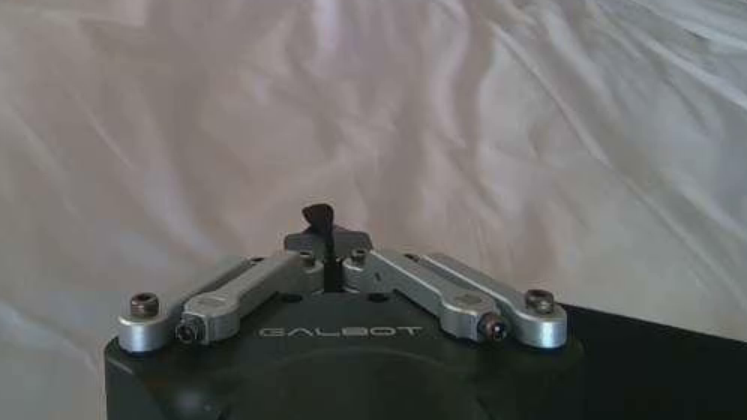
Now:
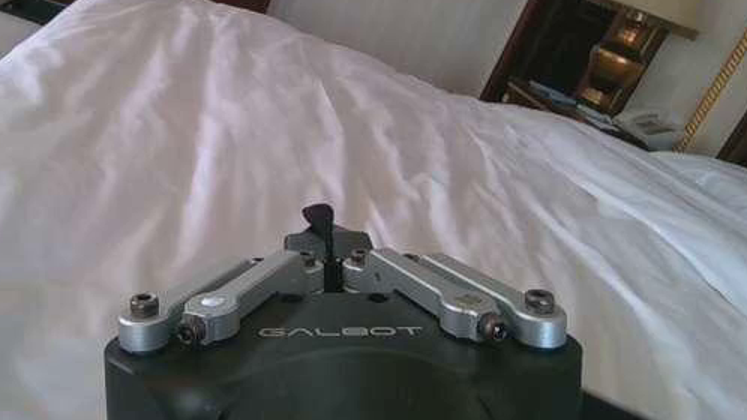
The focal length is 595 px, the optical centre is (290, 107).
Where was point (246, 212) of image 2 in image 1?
[373, 23]
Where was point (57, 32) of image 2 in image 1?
out of view
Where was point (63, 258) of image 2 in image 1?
[213, 45]
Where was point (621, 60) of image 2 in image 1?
out of view
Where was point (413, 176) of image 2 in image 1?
[523, 7]
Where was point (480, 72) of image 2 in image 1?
out of view
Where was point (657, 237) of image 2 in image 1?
out of view
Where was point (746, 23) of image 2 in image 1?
out of view
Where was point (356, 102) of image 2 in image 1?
out of view
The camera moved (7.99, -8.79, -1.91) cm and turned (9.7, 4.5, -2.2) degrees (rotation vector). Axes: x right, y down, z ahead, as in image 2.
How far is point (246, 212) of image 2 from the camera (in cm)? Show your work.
Match in image 1: (373, 23)
Lens distortion: small
Without the rotation = (373, 23) rotated by (-9.7, -4.5, 2.2) degrees = (326, 127)
Shift in y = 127 - 212 = -85 px
Pixels from centre = 127 - 107 = 20 px
Depth = (focal length * move down - pixels from centre * move ahead) / shift = (595 * (-8.79) - 20 * (-1.91)) / (-85) = (-5230.05 - (-38.2)) / (-85) = -5191.85 / (-85) = 61.1 cm
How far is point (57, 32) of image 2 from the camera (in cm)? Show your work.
Match in image 1: out of view, so can't triangulate
Depth by eye: about 85.1 cm
